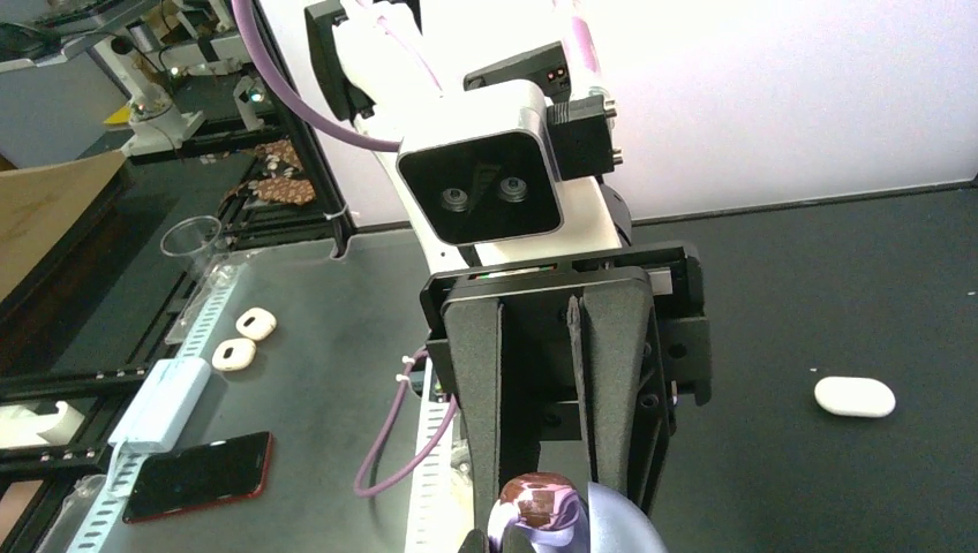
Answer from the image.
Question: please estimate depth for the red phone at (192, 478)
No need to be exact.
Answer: It's about 55 centimeters away.

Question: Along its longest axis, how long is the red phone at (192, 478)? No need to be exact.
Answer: My estimate is 16 centimeters.

